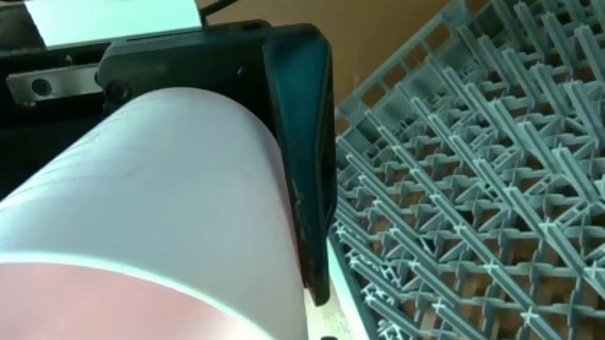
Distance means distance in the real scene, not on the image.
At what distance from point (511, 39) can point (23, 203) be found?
2.130 ft

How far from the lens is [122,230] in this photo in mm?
73

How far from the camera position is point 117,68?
0.147 metres

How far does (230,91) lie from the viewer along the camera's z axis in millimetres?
154

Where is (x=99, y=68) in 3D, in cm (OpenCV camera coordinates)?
(-6.3, -3.2, 14.8)

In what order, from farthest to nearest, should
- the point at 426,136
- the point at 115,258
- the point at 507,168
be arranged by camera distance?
1. the point at 426,136
2. the point at 507,168
3. the point at 115,258

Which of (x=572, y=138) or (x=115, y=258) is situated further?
(x=572, y=138)

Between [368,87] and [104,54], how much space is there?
55.3 centimetres

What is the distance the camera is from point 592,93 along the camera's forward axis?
501 mm

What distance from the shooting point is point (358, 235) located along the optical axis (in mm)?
605

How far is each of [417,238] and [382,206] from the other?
64mm

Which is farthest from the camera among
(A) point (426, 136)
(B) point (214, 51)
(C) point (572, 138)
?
(A) point (426, 136)

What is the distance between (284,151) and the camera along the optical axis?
12.1cm

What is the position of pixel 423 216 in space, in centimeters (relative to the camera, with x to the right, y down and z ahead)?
(14.5, 5.6, 56.2)

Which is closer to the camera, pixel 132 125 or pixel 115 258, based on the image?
pixel 115 258

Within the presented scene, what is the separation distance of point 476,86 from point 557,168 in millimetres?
190

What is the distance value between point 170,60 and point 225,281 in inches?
3.72

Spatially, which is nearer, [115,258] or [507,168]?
[115,258]

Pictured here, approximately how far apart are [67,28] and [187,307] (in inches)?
4.29

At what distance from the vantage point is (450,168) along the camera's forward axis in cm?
60.9

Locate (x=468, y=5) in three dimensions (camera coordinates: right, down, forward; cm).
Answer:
(22.6, -22.4, 64.3)

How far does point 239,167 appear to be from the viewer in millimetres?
108

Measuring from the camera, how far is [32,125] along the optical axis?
15.7cm
